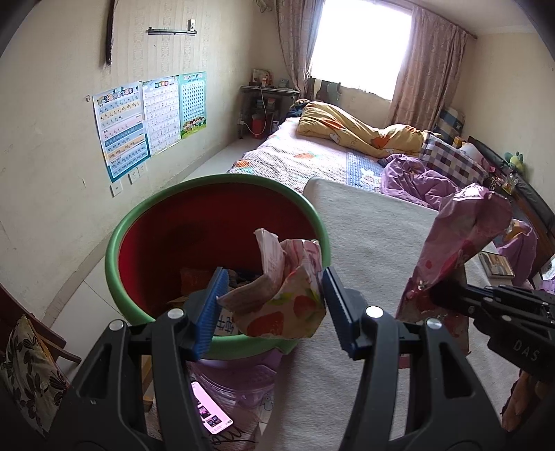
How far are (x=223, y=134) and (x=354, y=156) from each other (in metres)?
1.568

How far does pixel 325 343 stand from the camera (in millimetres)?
187

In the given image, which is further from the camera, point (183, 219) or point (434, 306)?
point (183, 219)

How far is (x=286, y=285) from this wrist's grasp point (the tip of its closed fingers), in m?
0.027

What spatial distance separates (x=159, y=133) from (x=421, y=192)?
71.93 inches

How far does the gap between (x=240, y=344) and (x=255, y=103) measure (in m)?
2.949

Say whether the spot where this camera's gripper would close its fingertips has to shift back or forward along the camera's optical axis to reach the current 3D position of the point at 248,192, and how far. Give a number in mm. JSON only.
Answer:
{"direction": "forward", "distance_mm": 167}

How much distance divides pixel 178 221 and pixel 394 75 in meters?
2.969

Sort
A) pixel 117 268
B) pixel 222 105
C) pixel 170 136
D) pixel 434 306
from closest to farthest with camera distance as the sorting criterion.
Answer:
pixel 434 306
pixel 117 268
pixel 170 136
pixel 222 105

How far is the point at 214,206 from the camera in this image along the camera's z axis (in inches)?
12.16

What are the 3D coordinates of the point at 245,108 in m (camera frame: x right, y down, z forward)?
(-0.425, -1.448, 2.571)

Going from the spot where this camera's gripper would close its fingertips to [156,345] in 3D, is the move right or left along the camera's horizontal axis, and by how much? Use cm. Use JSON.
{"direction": "left", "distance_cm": 4.0}

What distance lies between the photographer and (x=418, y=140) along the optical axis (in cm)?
146.7

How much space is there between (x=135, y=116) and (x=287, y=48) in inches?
83.36

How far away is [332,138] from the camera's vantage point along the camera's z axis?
157.0 cm

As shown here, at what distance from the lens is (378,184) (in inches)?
46.71

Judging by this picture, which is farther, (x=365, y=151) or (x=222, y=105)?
(x=222, y=105)

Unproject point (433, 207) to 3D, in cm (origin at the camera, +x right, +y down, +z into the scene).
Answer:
(85.9, -5.4, 94.4)

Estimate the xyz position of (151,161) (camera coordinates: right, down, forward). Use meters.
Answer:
(-0.938, -0.412, 1.359)

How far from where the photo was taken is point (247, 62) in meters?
2.175

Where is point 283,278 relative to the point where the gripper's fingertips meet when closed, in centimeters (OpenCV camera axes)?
(0.4, -0.2, -2.1)

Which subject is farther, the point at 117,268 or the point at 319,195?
the point at 319,195

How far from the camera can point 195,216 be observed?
0.306 metres

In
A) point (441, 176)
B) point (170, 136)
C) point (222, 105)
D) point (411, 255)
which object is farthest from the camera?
point (222, 105)

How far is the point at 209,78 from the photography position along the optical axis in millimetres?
1648

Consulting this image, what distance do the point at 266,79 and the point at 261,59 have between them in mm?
319

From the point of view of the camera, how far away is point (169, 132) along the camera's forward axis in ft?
4.780
